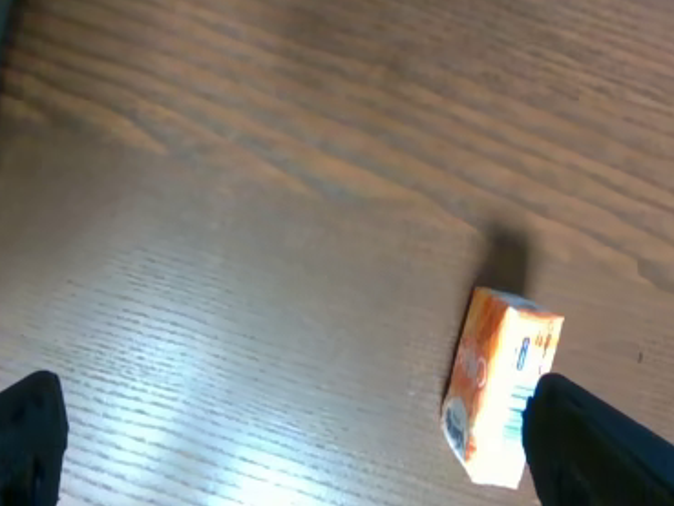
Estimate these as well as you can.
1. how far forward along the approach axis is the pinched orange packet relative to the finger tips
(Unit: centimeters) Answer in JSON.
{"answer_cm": 12.2}
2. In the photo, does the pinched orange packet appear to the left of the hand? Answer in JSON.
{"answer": false}
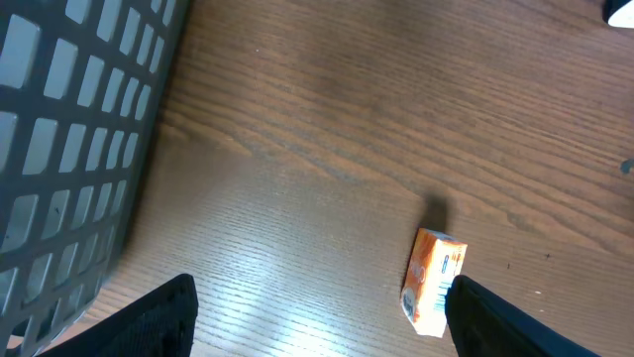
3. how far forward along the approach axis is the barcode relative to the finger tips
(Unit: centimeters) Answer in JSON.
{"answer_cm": 10.7}
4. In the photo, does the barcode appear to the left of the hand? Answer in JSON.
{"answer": false}
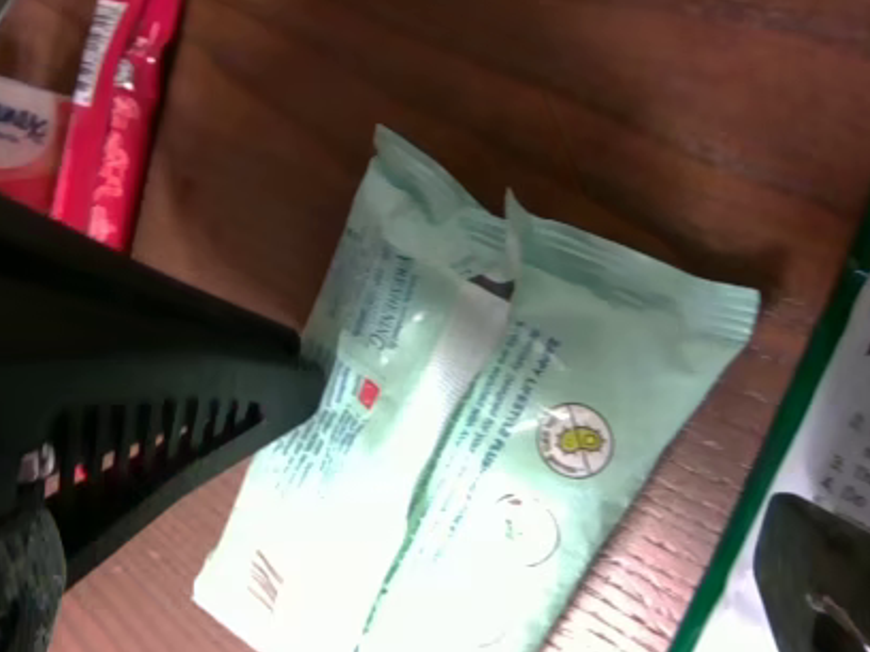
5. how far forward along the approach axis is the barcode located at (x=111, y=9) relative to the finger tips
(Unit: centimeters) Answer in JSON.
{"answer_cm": 14.8}
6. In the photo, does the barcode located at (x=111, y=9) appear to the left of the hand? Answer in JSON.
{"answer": true}
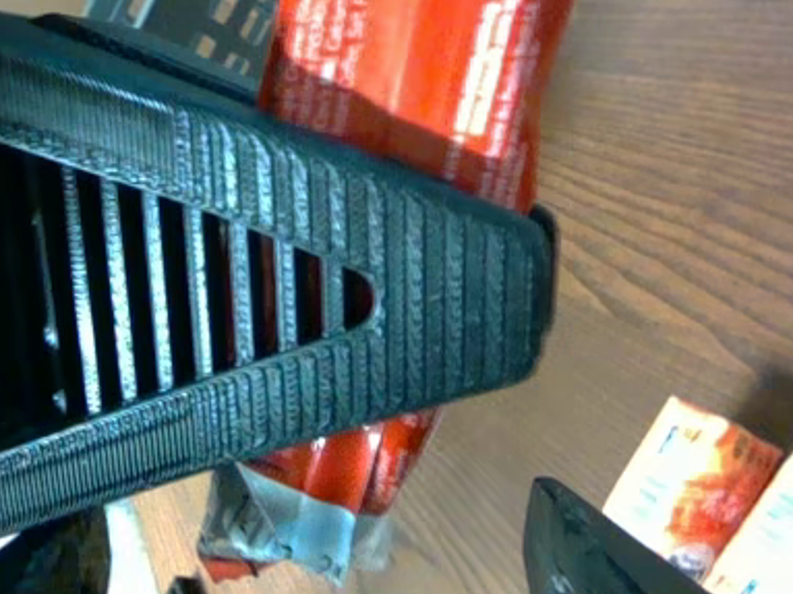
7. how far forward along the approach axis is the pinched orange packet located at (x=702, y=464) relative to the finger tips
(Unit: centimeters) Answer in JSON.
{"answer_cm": 13.9}
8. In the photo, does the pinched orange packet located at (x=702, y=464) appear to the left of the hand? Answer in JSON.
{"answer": false}
